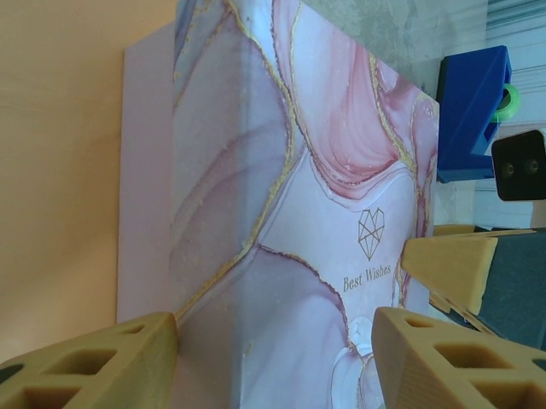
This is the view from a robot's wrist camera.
Query: Tell me if the tool tip is pointed at the gift box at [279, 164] with no more than 30 mm of miss. True or false?
Result: False.
Query: Give me the range from the camera to the gift box. Give it in millimetres. Tell me briefly.
Result: Close to 86 mm.
